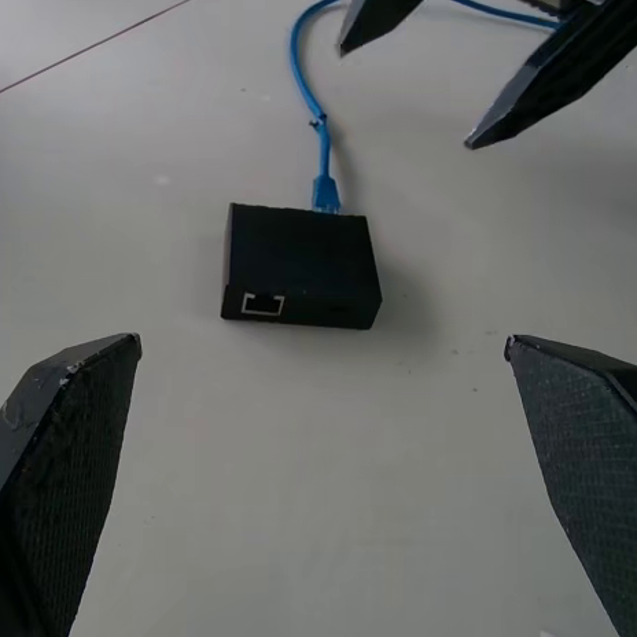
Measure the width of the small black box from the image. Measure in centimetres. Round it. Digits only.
6
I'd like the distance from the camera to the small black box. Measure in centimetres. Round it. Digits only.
21
